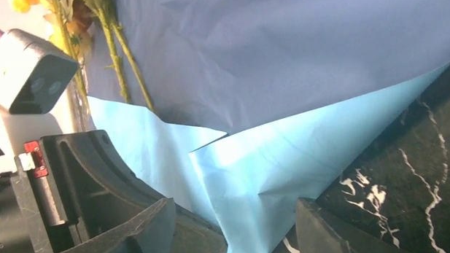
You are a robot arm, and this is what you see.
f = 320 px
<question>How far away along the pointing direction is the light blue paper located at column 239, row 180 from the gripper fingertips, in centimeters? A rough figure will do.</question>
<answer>2 cm.</answer>
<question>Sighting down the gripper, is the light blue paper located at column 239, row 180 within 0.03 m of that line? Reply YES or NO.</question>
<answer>YES.</answer>
